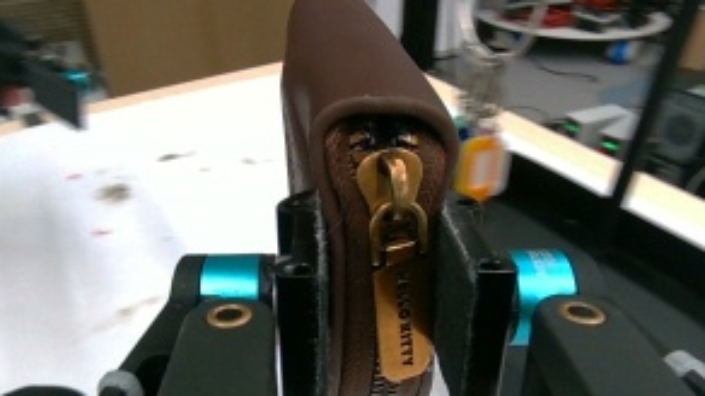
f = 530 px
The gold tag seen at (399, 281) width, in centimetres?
1.1

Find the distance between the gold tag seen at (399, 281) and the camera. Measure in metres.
0.101

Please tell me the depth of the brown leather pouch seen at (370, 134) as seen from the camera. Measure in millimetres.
97

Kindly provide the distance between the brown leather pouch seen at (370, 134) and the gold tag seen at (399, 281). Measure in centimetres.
2.8

